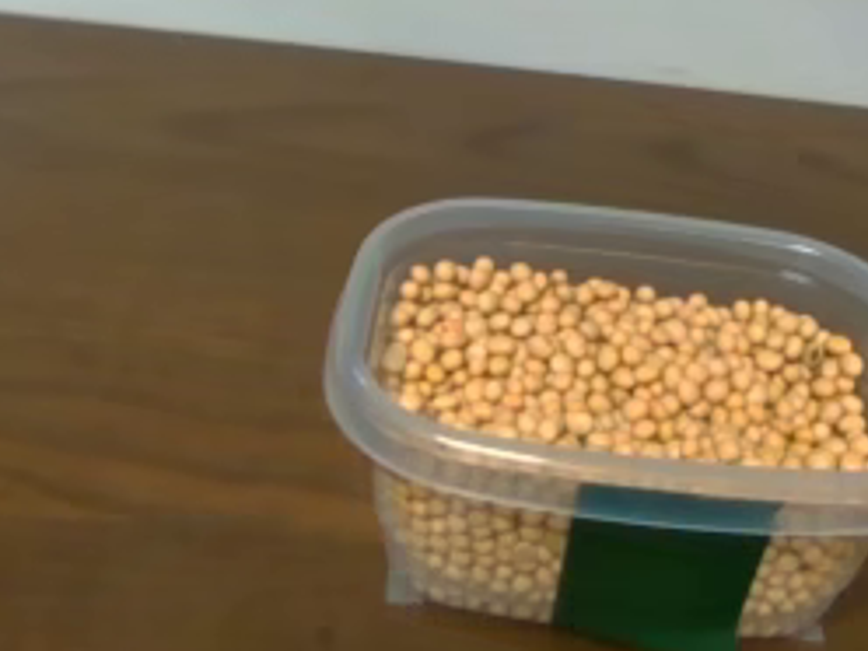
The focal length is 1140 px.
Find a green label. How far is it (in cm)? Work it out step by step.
Location: (652, 586)
Edges: (570, 547), (751, 587)
Apparent span = √((751 - 570)² + (587 - 547)²) = 185 px
Real span ≈ 4.5 cm
Depth = focal length · real span / apparent span = 1140 · 4.5 / 185 = 27.7 cm
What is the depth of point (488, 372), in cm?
30.0
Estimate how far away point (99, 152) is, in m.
0.494
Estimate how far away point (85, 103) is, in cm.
53.3
